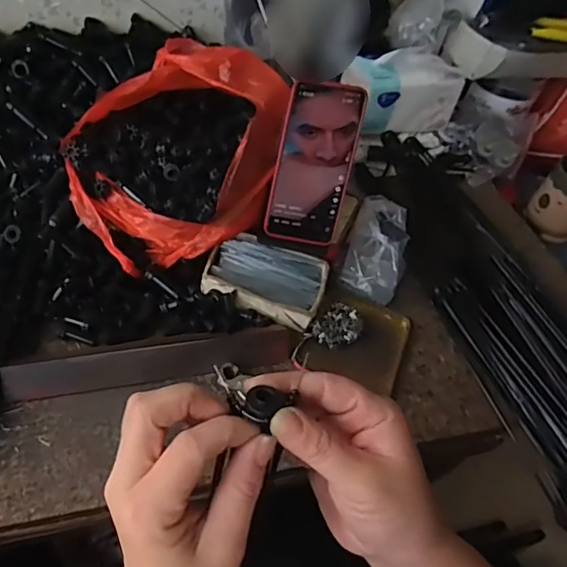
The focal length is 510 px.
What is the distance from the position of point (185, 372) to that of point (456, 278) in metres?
0.346

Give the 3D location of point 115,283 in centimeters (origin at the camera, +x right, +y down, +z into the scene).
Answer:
(-18.5, 0.1, 53.2)

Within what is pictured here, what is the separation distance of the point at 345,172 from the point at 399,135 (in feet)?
0.905

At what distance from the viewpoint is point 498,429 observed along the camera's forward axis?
0.572 m

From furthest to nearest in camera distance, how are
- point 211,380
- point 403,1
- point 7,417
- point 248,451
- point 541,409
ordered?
point 403,1
point 541,409
point 211,380
point 7,417
point 248,451

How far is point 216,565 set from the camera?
9.18 inches

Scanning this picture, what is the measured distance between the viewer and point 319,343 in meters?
0.579

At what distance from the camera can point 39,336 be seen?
1.589 feet

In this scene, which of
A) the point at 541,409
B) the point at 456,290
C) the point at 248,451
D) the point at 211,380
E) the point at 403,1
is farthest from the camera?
the point at 403,1

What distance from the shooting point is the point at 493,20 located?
82.9cm

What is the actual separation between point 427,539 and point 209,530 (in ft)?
0.367

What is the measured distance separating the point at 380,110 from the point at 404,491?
0.609 metres

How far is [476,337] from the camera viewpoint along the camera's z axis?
620 millimetres

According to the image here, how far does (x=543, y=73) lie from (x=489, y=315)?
0.457m

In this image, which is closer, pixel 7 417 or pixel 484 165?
pixel 7 417

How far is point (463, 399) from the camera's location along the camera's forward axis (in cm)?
57.3

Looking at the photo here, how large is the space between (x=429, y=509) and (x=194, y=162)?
0.415 m

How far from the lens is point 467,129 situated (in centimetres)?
82.6

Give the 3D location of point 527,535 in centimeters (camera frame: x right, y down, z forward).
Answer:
(53.2, 57.7, 128.9)

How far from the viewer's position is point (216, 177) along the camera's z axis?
1.852 feet

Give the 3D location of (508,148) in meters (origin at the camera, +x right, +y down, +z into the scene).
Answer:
(0.313, -0.195, 0.832)

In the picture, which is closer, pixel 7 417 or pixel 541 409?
pixel 7 417

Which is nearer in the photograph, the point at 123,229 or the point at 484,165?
the point at 123,229
